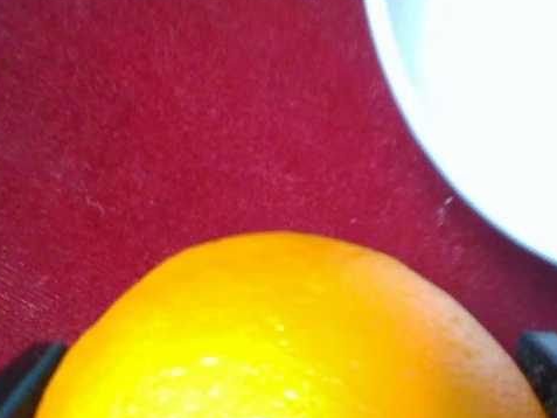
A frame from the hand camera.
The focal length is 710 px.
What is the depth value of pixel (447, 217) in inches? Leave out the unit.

9

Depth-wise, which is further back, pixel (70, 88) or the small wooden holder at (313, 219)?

Not visible

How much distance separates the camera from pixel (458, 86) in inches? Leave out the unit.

8

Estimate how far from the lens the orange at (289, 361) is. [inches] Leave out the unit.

3

